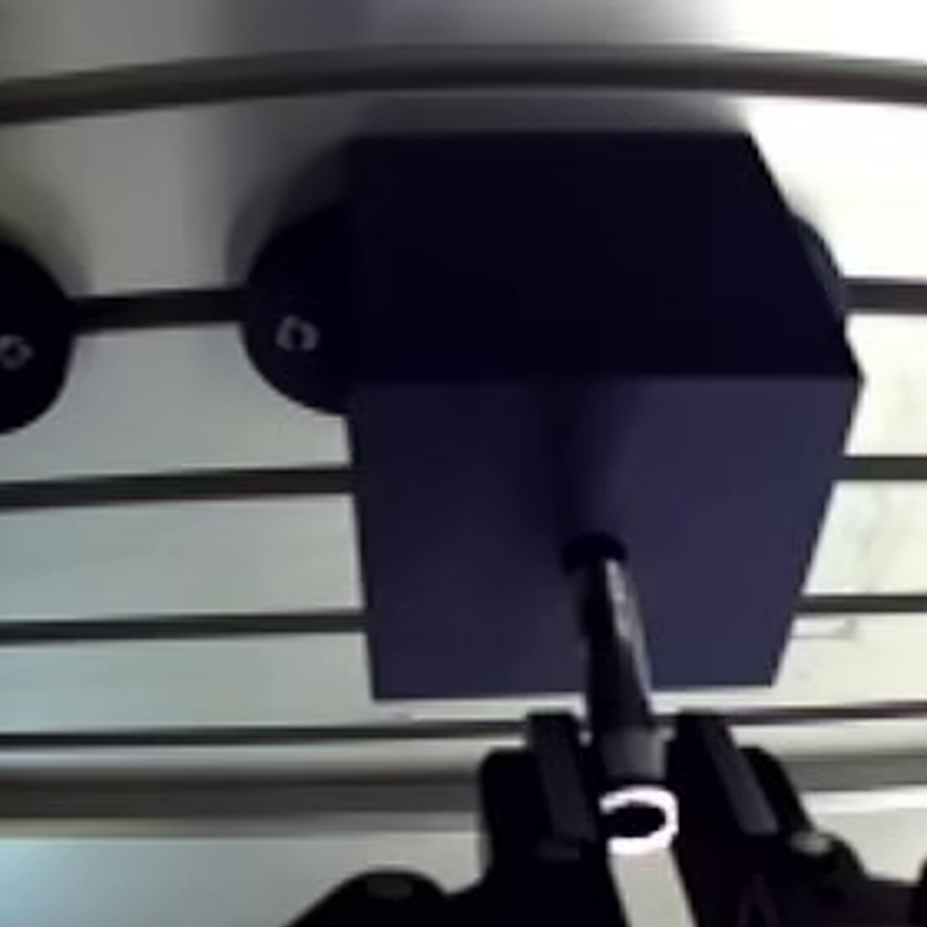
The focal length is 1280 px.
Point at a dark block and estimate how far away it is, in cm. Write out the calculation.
Location: (604, 382)
Edges: (349, 418), (849, 412)
Size in pixels = √((849 − 349)² + (418 − 412)²) = 500 px
Physical size ≈ 7.2 cm
Distance = focal length × physical size ÷ size in pixels = 1280 × 7.2 ÷ 500 = 18.4 cm
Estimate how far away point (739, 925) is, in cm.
14.1
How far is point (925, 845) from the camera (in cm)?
40.1
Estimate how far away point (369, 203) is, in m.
0.200
